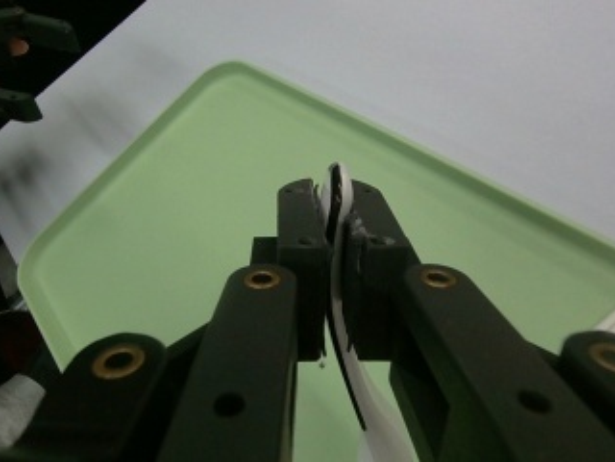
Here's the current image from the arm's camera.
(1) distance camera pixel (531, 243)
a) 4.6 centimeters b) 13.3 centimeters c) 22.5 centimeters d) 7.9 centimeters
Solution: c)
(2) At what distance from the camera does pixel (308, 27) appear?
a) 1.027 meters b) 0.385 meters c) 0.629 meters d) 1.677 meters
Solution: b)
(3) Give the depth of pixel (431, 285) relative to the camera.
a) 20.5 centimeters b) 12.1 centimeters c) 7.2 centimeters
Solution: c)
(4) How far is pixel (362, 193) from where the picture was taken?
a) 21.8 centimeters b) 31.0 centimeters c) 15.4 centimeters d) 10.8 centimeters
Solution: d)
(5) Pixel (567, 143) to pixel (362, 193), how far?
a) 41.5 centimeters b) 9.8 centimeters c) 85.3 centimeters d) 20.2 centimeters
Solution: d)
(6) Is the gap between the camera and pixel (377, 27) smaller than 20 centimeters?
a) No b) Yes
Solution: a)
